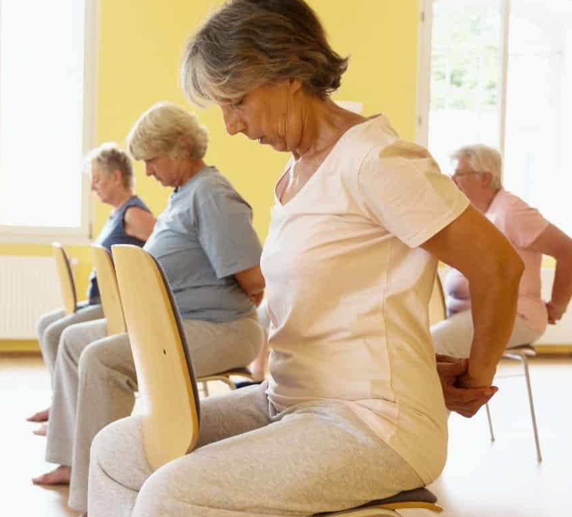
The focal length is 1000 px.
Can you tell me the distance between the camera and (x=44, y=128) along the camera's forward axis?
667 centimetres

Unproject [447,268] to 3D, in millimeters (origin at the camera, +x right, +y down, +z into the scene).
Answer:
(1111, 67, 6872)

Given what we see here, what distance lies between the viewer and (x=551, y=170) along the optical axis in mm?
7552

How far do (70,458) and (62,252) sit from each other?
1212 millimetres

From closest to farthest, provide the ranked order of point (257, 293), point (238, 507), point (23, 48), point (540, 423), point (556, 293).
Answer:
point (238, 507)
point (257, 293)
point (556, 293)
point (540, 423)
point (23, 48)

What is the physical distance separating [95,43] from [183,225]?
155 inches

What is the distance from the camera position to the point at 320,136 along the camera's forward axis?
1692mm

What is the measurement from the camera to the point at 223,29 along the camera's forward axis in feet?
5.28

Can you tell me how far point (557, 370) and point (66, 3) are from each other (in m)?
4.09

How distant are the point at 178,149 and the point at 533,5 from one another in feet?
16.6

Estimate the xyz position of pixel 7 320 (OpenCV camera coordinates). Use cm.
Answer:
(-183, 40, 652)

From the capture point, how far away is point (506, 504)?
10.6 feet

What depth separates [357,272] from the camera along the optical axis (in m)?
1.53

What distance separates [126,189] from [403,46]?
335 cm

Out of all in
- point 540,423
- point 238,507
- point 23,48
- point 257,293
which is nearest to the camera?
point 238,507

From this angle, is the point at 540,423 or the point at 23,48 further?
the point at 23,48

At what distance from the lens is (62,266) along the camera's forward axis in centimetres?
437

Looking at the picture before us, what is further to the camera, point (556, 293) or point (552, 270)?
point (552, 270)

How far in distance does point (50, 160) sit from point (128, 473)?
535cm

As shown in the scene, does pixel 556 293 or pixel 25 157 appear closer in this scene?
pixel 556 293

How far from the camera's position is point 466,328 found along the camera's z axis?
11.9ft

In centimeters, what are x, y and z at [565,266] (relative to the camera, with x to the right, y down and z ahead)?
(105, 3, 377)

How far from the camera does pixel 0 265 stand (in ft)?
21.3
